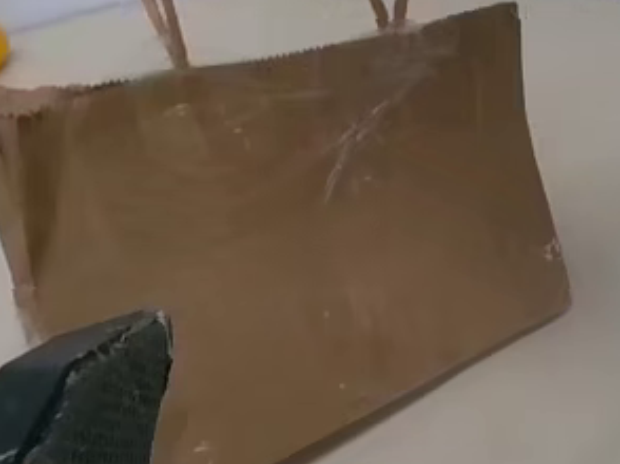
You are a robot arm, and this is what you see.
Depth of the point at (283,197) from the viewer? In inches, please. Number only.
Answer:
11.0
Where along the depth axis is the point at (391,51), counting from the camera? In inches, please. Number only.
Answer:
11.3
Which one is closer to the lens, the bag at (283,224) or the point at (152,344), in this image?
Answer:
point at (152,344)
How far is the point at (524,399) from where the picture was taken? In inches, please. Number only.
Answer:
11.8
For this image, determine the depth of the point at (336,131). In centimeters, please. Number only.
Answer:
28.4
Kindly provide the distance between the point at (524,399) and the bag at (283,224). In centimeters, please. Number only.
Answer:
11.0
